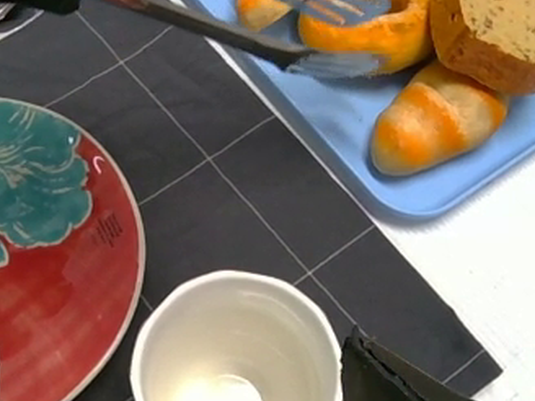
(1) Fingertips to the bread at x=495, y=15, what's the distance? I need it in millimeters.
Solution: 331 mm
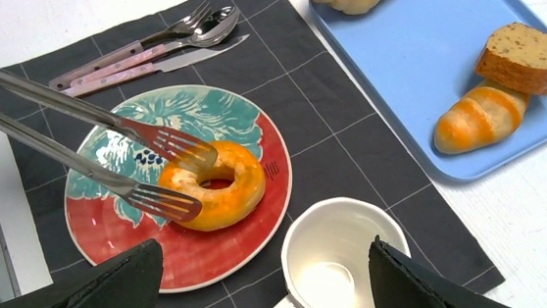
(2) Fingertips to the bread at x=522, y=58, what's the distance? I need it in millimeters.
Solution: 359 mm
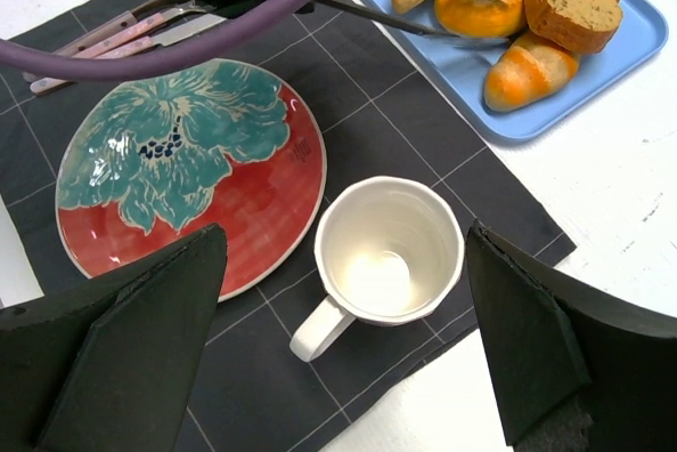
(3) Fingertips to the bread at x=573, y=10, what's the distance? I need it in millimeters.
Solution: 319 mm
